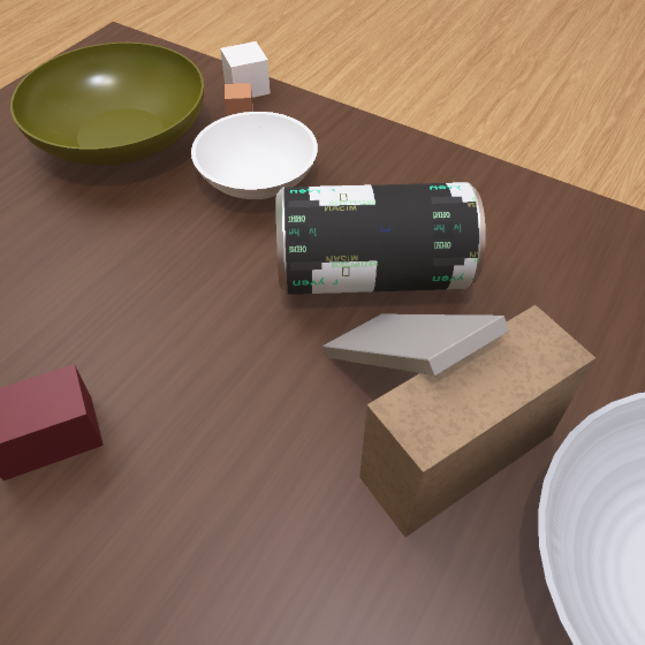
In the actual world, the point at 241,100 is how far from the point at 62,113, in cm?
about 15 cm
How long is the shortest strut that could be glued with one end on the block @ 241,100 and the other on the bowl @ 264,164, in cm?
about 3 cm
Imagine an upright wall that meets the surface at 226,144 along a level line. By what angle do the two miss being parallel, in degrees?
about 40°
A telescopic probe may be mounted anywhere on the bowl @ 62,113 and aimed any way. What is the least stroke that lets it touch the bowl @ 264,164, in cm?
about 1 cm
